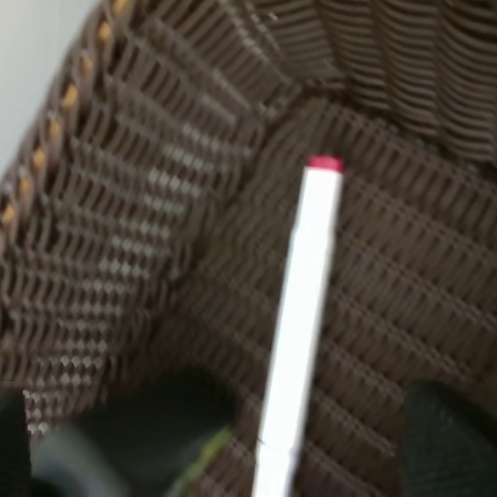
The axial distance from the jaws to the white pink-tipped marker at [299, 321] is 12 centimetres.
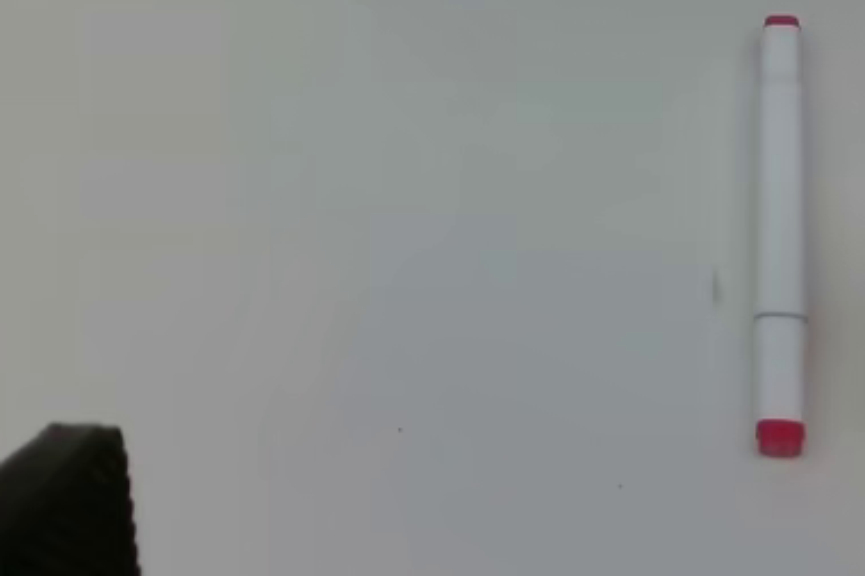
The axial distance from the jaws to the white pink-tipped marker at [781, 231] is 26 centimetres.
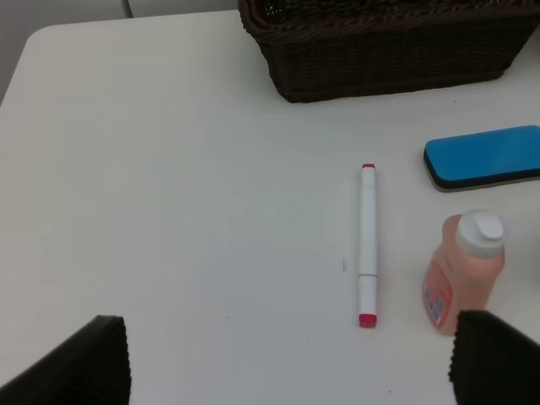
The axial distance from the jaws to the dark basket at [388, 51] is 39 centimetres.
